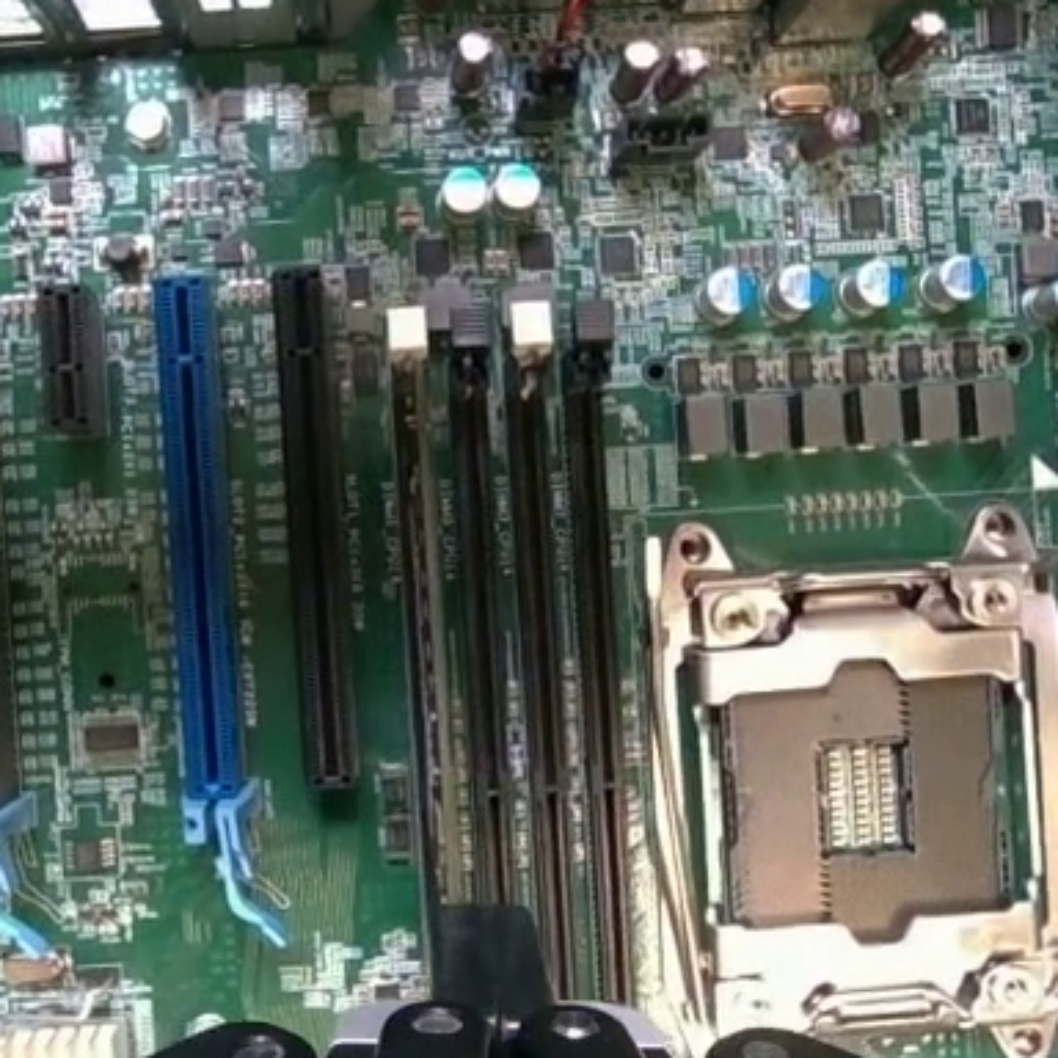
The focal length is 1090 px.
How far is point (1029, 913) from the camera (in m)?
0.194
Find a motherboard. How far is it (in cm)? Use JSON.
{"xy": [119, 599], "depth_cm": 19.5}
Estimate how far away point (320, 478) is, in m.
0.187
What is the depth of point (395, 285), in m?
0.195
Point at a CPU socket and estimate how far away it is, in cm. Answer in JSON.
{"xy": [866, 792], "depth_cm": 19.4}
